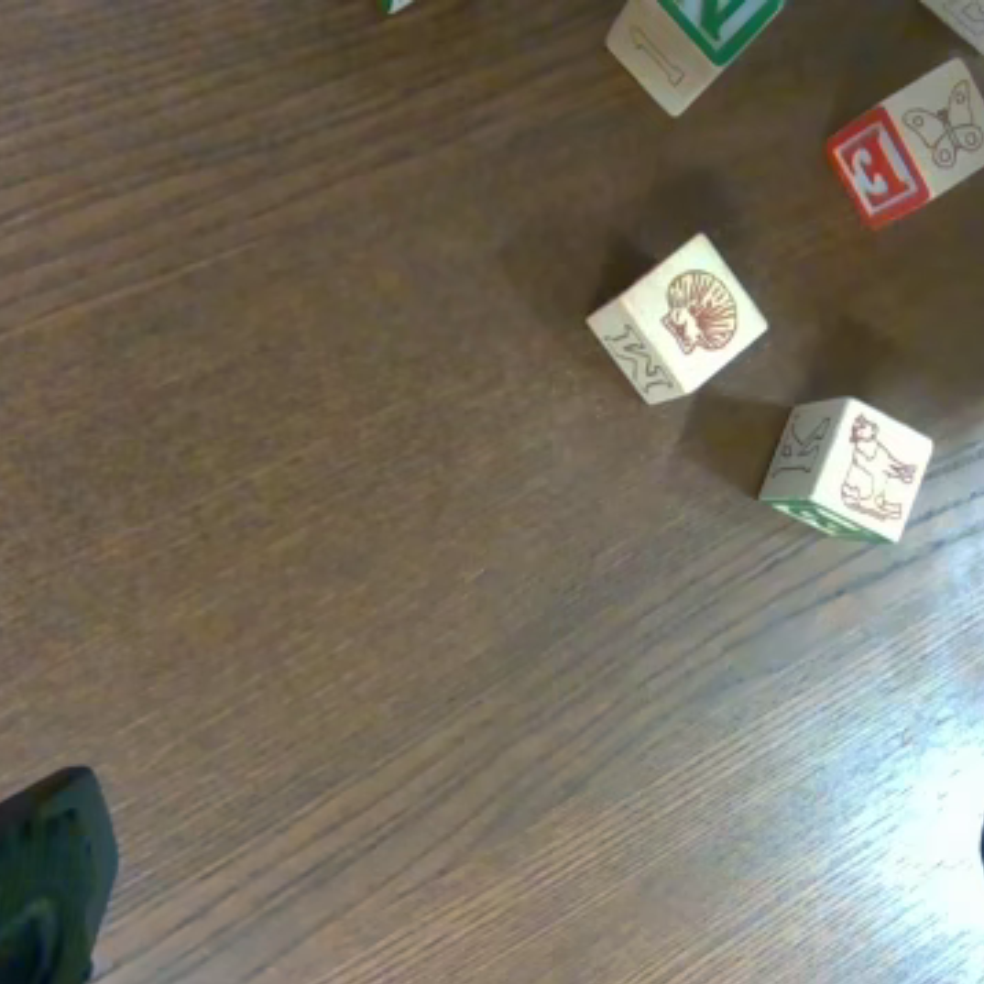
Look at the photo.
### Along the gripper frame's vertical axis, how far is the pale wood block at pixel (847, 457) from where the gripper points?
Move 0.022 m down.

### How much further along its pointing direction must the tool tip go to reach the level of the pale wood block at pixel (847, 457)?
About 0.145 m.

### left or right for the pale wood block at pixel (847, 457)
I'm going with right.

